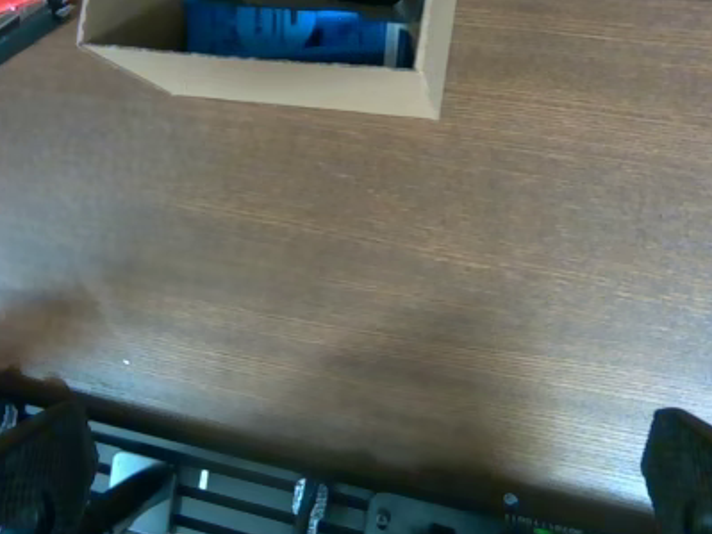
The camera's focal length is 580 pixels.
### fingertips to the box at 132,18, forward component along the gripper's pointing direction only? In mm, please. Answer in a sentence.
The box at 132,18 lies ahead of the gripper tips, along the gripper axis, by 308 mm.

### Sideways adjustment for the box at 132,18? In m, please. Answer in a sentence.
To be in line with the box at 132,18, the fingertips should slide 0.151 m to the left.

